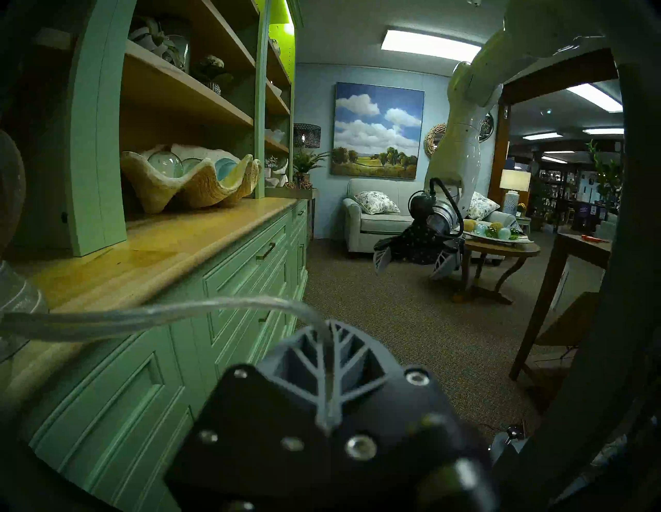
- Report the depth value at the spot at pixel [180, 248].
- approx. 36.0 cm
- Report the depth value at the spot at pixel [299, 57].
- approx. 278.2 cm
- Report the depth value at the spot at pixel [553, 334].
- approx. 101.7 cm
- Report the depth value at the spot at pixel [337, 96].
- approx. 304.1 cm
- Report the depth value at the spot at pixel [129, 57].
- approx. 33.8 cm
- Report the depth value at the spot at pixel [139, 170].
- approx. 50.8 cm
